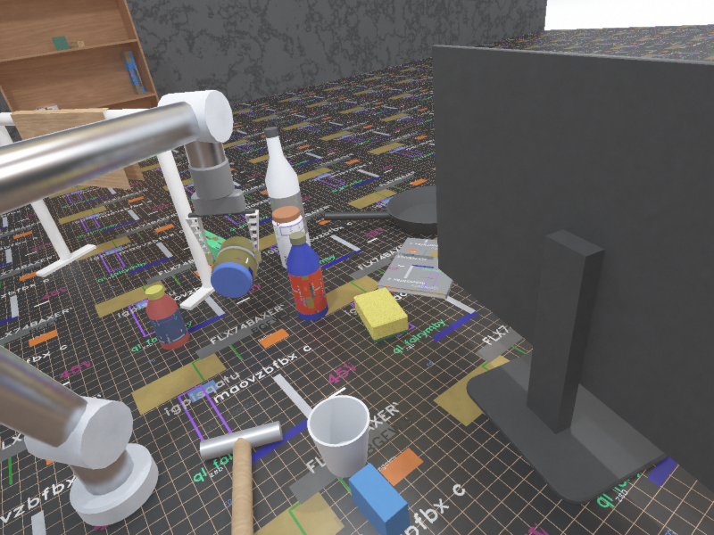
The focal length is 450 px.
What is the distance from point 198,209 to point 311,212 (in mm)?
574

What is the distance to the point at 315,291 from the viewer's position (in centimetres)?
84.3

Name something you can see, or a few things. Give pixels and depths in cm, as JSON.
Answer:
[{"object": "monitor", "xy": [604, 257], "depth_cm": 45.7}, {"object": "bottle", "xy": [306, 278], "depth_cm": 82.3}, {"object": "book", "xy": [417, 271], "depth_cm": 95.6}, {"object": "block", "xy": [379, 501], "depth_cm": 49.7}]

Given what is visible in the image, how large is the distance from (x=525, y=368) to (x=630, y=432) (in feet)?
0.514

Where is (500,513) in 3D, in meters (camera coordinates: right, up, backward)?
(0.166, -0.284, -0.516)

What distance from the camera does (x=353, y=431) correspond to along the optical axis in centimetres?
60.9

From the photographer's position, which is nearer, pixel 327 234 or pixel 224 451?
pixel 224 451

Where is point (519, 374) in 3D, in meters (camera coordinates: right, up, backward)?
(0.248, -0.162, -0.679)

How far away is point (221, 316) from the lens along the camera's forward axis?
3.023ft

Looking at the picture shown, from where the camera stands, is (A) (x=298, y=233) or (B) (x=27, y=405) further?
(A) (x=298, y=233)

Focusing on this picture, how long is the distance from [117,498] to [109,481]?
0.024 m

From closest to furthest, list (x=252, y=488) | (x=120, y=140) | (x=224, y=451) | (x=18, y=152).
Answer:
(x=18, y=152)
(x=120, y=140)
(x=252, y=488)
(x=224, y=451)

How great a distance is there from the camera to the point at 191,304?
0.950 meters

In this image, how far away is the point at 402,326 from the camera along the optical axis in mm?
795

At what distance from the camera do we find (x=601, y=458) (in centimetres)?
54.7

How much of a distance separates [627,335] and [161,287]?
72.6 centimetres

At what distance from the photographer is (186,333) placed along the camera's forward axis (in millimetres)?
858

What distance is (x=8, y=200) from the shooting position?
1.365 feet
